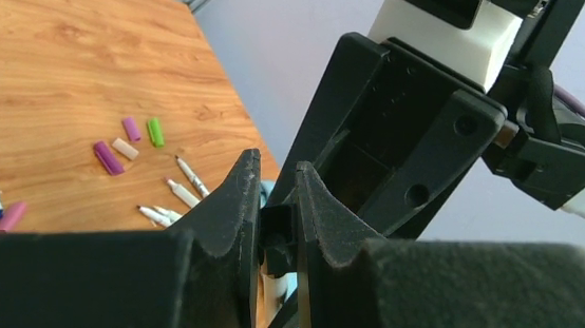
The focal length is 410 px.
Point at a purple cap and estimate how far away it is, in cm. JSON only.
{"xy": [114, 169], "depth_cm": 44.2}
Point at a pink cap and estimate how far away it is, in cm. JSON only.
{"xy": [14, 212], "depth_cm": 32.4}
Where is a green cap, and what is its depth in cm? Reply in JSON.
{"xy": [152, 124], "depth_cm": 54.0}
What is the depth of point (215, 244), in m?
0.071
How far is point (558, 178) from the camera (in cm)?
24.2
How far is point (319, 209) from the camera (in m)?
0.094
